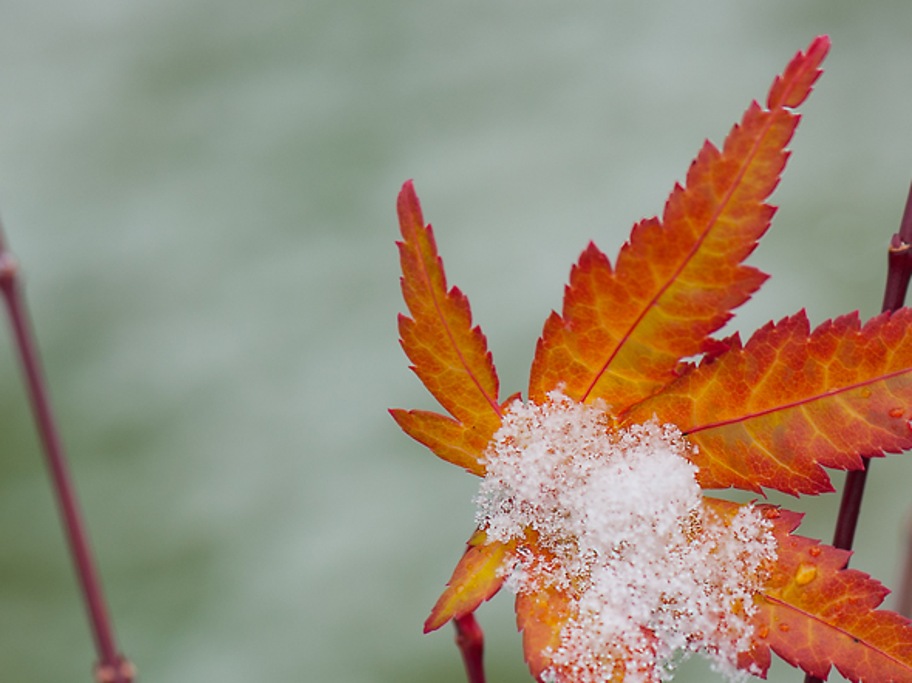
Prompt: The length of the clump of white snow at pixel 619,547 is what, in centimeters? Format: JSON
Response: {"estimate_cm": 2.3}

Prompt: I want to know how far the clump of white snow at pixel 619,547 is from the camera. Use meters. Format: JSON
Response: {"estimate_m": 0.090}

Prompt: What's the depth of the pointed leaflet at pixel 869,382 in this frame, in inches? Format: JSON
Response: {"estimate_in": 3.5}

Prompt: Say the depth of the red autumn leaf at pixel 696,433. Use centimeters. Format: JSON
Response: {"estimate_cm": 9.2}

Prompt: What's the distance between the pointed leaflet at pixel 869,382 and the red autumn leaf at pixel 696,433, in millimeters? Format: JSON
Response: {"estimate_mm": 12}

